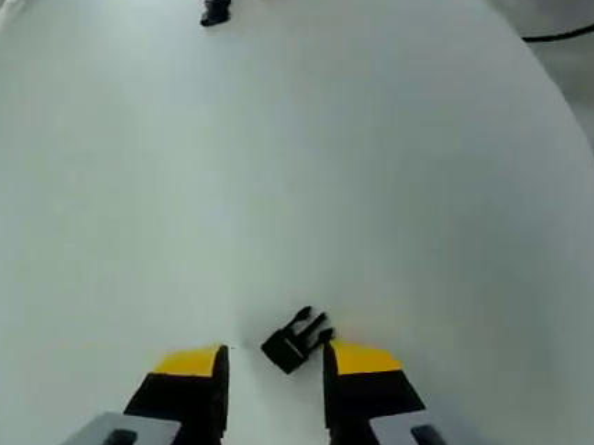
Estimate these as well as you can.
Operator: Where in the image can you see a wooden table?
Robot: Wooden table not visible
Operator: Where in the image can you see a white table?
Robot: (366, 138)
